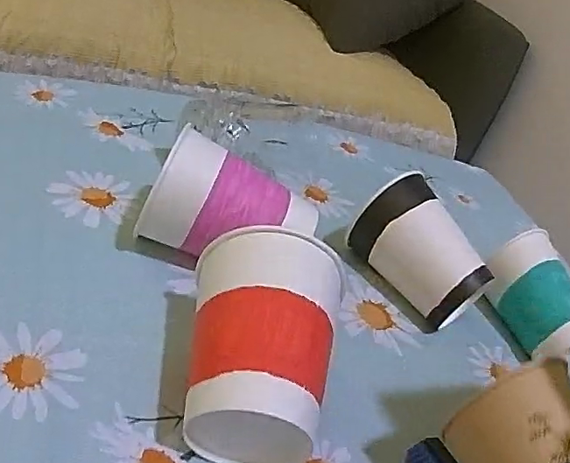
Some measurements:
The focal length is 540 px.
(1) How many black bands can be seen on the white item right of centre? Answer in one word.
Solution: Two
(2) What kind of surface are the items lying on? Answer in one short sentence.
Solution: They are on a light blue surface patterned with white daisies.
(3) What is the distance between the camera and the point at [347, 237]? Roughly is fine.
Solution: 38 cm
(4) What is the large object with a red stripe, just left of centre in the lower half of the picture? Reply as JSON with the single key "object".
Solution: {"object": "cup"}
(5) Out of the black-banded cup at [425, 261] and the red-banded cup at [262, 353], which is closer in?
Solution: the red-banded cup
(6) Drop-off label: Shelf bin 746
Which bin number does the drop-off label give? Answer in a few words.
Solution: Shelf bin 746
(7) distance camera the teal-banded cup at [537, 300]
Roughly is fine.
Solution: 37 cm
